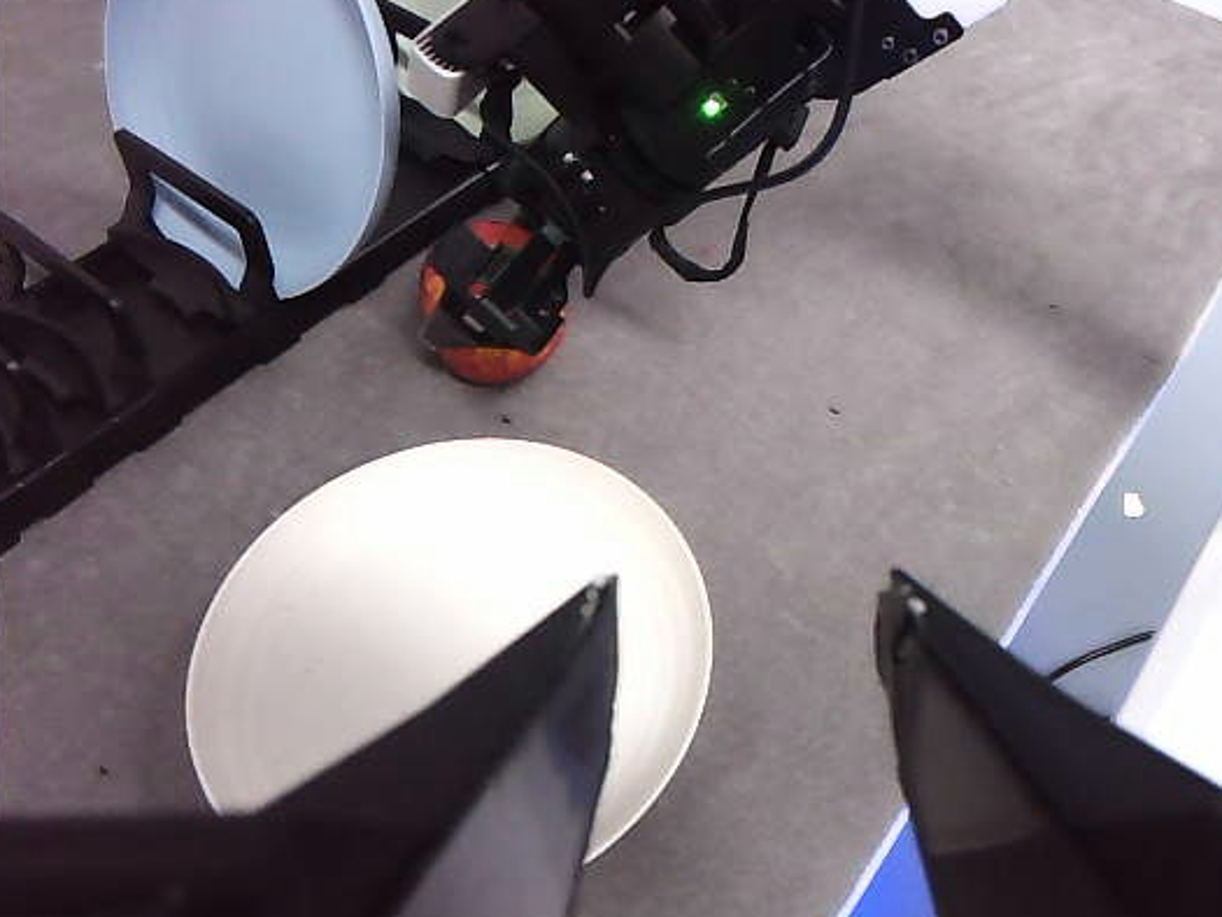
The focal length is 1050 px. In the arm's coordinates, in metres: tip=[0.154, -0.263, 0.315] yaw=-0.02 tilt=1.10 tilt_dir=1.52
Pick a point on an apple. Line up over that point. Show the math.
Apple: pixel (482, 366)
Going straight down, the gripper lands: below the image
Gap right in the image: about -0.116 m
Gap up in the image: about 0.301 m
Image right, in the arm's axes = (cos(yaw), sin(yaw)) = (cos(-0.02), sin(-0.02)) = (1.000, -0.020)
Image up, in the arm's axes = (-sin(yaw), cos(yaw)) = (0.020, 1.000)
Move = gap right * image right + gap up * image up = -0.116 * (1.000, -0.020) + 0.301 * (0.020, 1.000) = (-0.110, 0.303) m
New position = tip + move = (0.154, -0.263) + (-0.110, 0.303) = (0.044, 0.040) m
Length of the move = sqrt((-0.110)^2 + 0.303^2) = 0.322 m
Lined up before moving (within 0.02 m)? 0.322 >= 0.02, so no
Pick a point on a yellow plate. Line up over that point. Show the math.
Yellow plate: pixel (429, 627)
Going straight down, the gripper lands: below the image
Gap right in the image: about -0.118 m
Gap up in the image: about 0.171 m
Image right, in the arm's axes = (cos(yaw), sin(yaw)) = (cos(-0.02), sin(-0.02)) = (1.000, -0.020)
Image up, in the arm's axes = (-sin(yaw), cos(yaw)) = (0.020, 1.000)
Move = gap right * image right + gap up * image up = -0.118 * (1.000, -0.020) + 0.171 * (0.020, 1.000) = (-0.115, 0.173) m
New position = tip + move = (0.154, -0.263) + (-0.115, 0.173) = (0.039, -0.090) m
Length of the move = sqrt((-0.115)^2 + 0.173^2) = 0.208 m
Lined up before moving (within 0.02 m)? 0.208 >= 0.02, so no
